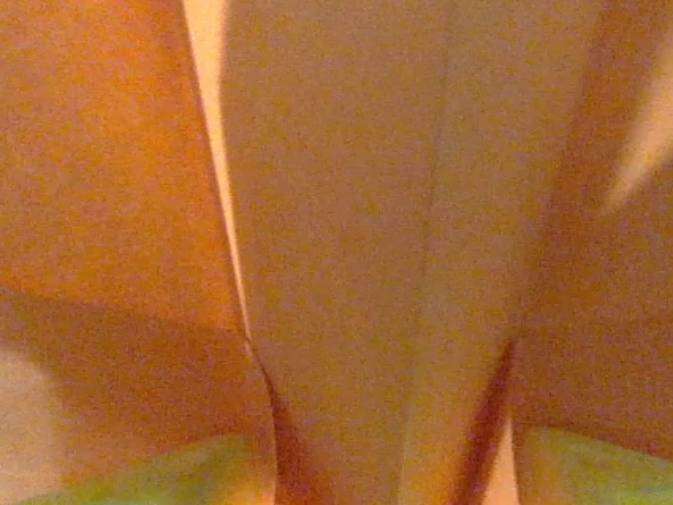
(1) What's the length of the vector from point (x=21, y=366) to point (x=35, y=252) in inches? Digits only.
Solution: 0.7
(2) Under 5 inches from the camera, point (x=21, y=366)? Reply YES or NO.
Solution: YES.
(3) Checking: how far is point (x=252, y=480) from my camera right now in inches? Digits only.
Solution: 3.6
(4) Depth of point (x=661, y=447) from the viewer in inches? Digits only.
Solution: 3.4
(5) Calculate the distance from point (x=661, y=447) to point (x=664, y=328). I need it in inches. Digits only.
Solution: 0.7
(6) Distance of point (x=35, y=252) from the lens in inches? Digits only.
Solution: 3.5
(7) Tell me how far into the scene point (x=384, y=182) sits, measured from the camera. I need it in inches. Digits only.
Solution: 3.2
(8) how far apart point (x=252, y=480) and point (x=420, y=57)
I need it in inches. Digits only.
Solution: 2.5
